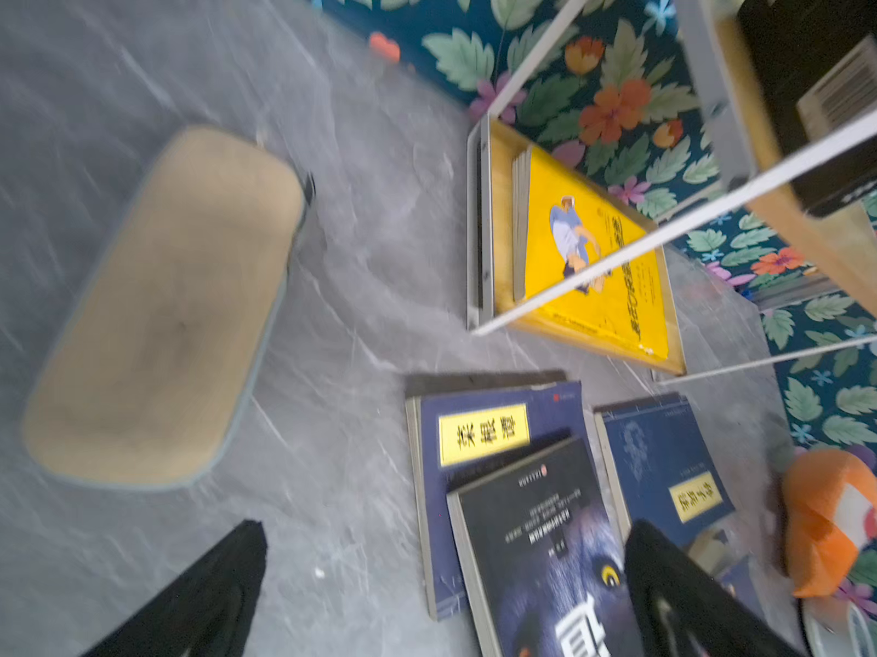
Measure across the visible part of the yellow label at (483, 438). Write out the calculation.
Real size: about 3.2 cm
Edges: (479, 411), (486, 455)
Size in the image = sqrt((486 - 479)^2 + (455 - 411)^2) = 45 px
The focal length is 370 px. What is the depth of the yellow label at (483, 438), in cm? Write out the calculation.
Depth = focal length * real size / size in the image = 370 * 3.2 / 45 = 26.3 cm
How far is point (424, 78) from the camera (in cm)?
38.8
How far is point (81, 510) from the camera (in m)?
0.167
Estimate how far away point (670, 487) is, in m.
0.388
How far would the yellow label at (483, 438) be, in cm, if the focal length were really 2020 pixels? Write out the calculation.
Depth = focal length * real size / size in the image = 2020 * 3.2 / 45 = 143.6 cm
